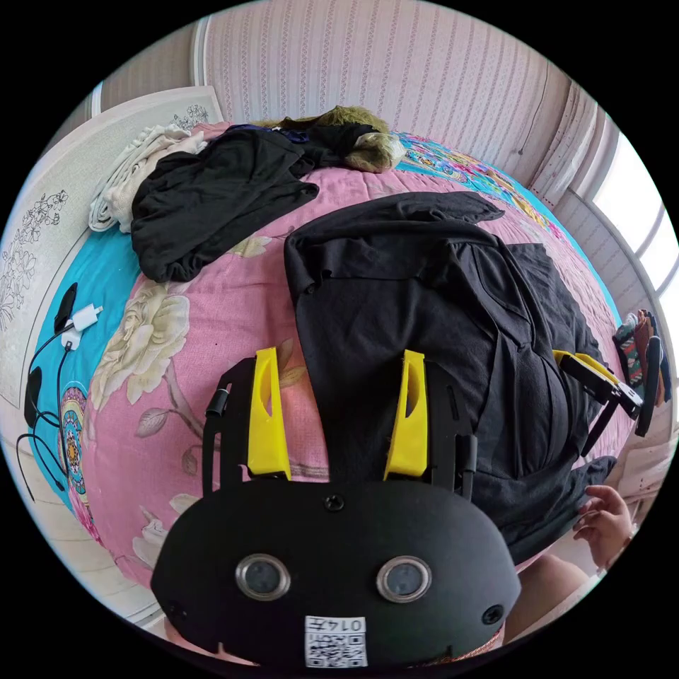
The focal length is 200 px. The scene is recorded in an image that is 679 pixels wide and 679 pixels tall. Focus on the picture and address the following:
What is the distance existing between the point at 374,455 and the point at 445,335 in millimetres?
132

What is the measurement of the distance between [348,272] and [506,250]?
0.27 m

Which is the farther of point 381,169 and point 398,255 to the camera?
point 381,169

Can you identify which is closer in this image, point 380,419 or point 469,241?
point 380,419

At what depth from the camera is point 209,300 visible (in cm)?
19.2

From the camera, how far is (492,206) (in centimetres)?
39.0

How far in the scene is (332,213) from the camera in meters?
0.23

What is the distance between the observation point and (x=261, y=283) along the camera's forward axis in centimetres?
20.5

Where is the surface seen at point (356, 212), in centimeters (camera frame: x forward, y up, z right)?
(25.1, 19.4, 2.2)

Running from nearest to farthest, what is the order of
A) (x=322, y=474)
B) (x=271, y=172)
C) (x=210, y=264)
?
(x=322, y=474) → (x=210, y=264) → (x=271, y=172)

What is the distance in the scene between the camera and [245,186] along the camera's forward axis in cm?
24.4

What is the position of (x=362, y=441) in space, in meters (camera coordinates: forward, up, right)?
(0.136, -0.071, 0.015)

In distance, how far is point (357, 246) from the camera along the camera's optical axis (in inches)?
8.53

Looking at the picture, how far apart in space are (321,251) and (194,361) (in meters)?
0.17

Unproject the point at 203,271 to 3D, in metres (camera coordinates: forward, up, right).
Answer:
(0.212, 0.096, -0.180)

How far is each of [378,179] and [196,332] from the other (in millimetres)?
483

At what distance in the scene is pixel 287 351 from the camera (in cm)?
17.3

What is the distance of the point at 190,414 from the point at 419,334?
0.22m

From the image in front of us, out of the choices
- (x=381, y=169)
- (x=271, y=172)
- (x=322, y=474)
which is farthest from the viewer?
(x=381, y=169)

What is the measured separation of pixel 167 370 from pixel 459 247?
368 millimetres

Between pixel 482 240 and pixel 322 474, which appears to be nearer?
pixel 322 474

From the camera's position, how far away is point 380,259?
0.22 meters

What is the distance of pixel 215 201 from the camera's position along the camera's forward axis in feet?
0.72
